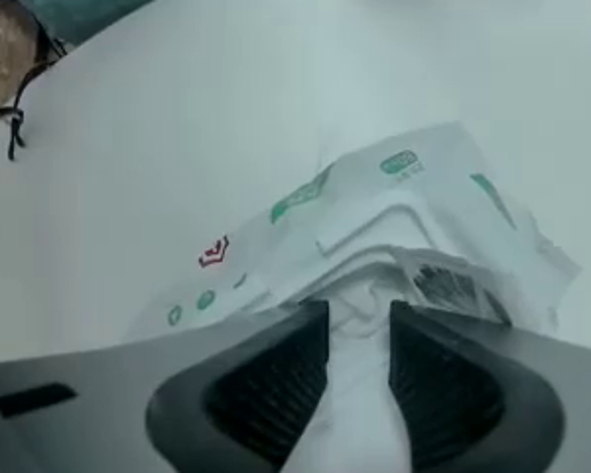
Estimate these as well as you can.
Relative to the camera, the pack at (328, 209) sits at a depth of 4.3 inches.
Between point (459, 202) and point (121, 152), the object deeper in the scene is point (121, 152).
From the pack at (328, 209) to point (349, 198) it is 0.4 inches.
